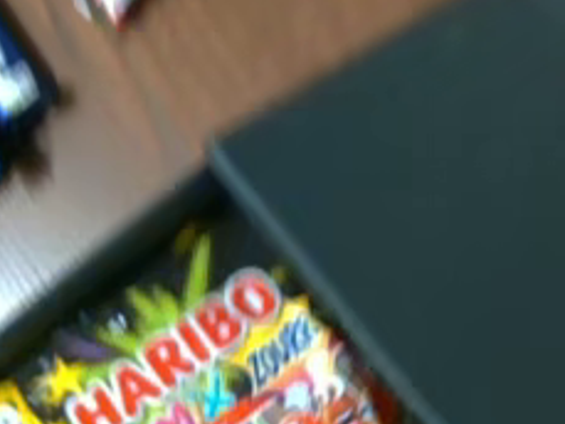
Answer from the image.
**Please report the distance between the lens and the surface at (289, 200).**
I'd estimate 12 in.

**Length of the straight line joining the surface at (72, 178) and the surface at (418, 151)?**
Close to 7 in.

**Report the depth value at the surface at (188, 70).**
15 in from the camera.

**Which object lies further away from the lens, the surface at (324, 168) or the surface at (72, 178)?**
Looks like the surface at (72, 178).

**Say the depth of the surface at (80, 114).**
Roughly 15 in from the viewpoint.

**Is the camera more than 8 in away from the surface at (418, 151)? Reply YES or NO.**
YES

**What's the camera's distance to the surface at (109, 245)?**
Approximately 12 in.

